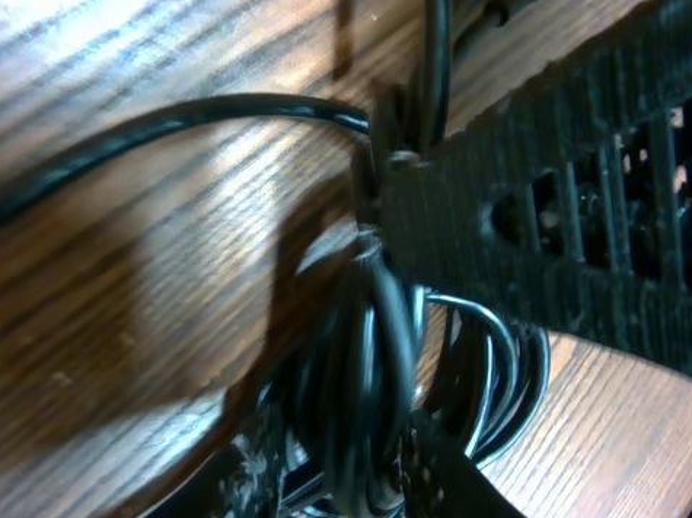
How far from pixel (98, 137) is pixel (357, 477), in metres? ~0.088m
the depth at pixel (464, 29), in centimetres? ~11.8cm
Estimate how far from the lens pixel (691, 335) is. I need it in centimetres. ~5.2cm
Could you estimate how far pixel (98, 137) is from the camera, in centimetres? ~8.3cm
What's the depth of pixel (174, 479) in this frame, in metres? ~0.104m
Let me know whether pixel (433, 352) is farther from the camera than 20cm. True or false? False
